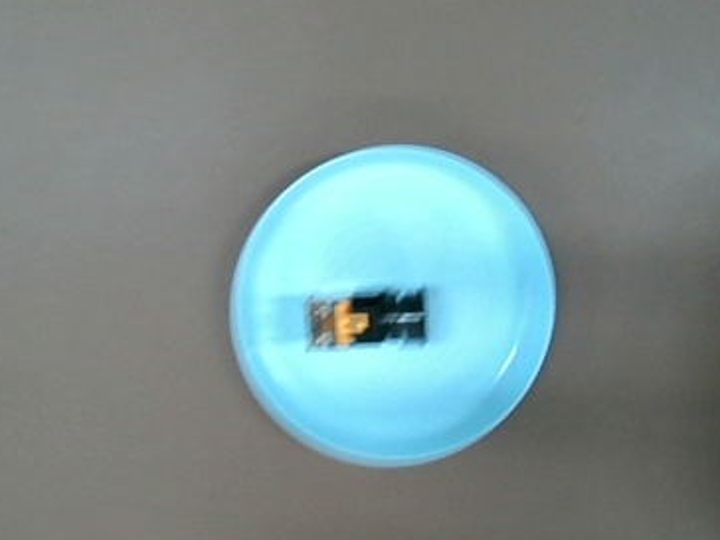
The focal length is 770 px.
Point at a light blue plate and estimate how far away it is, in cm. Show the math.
Location: (384, 218)
Edges: (277, 421), (508, 191)
Span in the image = √((508 − 277)² + (421 − 191)²) = 326 px
Real span ≈ 19.1 cm
Depth = focal length × real span ÷ span in the image = 770 × 19.1 ÷ 326 = 45.1 cm
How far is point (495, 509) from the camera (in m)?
0.487
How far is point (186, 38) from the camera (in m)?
0.439
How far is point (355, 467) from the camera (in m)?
0.482
